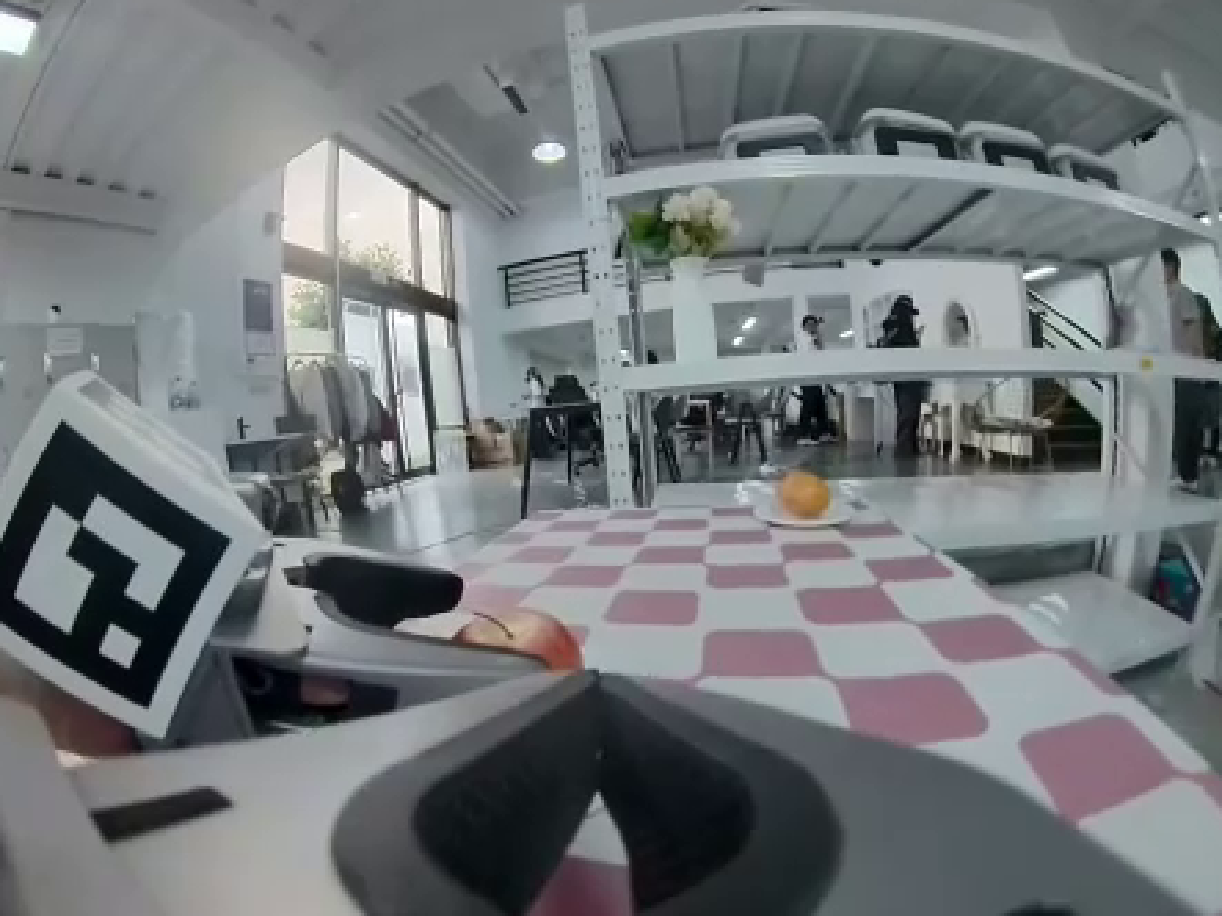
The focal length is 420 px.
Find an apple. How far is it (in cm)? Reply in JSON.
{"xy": [528, 633], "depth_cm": 20.9}
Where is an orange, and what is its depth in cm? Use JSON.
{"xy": [804, 495], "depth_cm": 57.7}
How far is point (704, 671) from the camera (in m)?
0.272
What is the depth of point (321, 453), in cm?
328.6
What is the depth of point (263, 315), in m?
2.733
